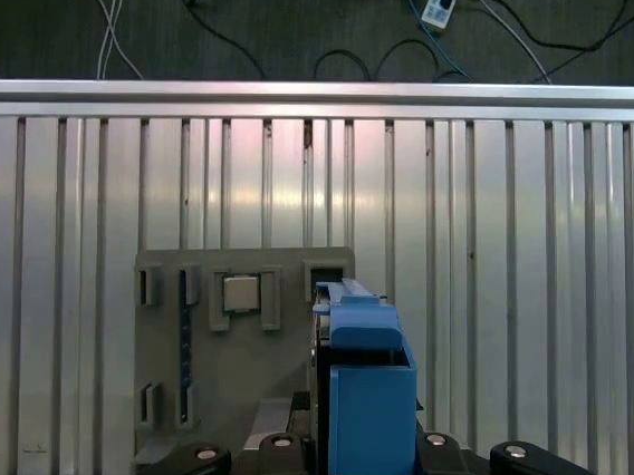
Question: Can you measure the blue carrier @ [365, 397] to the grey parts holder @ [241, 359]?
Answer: 32.7 centimetres

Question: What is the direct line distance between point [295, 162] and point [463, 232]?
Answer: 17.8 centimetres

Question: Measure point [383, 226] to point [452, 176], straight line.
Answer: 8.6 centimetres

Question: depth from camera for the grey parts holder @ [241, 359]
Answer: 41.5 centimetres

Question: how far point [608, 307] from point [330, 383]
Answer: 43.1 centimetres

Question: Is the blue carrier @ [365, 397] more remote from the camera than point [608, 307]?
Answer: No

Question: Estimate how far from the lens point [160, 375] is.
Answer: 41.5 centimetres

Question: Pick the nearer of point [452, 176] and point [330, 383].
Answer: Point [330, 383]

